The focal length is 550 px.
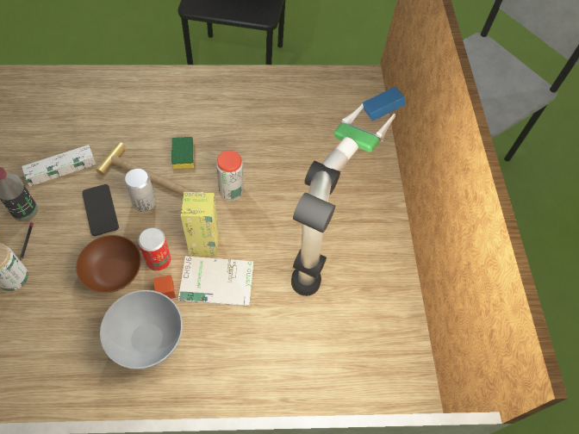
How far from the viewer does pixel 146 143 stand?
1636mm

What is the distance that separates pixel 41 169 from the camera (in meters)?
1.522

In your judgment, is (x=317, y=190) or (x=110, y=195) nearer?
(x=317, y=190)

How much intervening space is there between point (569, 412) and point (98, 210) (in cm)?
179.6

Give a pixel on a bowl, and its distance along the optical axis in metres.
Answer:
[108, 263], 1.424 metres

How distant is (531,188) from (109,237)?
194.2 cm

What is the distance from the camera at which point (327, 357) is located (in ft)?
4.389

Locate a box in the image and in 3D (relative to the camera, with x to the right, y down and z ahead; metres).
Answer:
(200,223), at (-0.213, 0.015, 1.307)

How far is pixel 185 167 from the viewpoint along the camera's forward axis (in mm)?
1592

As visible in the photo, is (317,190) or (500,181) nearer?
(500,181)

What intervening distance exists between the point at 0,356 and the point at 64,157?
0.569 meters

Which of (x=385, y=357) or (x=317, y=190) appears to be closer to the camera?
(x=317, y=190)

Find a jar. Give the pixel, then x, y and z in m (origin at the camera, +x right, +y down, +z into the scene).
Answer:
(230, 175), at (-0.155, -0.110, 1.436)

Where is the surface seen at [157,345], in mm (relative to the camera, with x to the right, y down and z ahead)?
(-321, 312, 1322)

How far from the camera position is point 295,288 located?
4.581 ft

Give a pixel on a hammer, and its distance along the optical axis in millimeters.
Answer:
[128,165], 1561 millimeters

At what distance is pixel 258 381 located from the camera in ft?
4.258

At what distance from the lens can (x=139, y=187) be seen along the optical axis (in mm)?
1413

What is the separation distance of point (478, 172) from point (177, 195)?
830 mm

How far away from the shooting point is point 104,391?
1.264 metres

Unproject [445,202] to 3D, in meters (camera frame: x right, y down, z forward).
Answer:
(0.353, -0.032, 1.259)
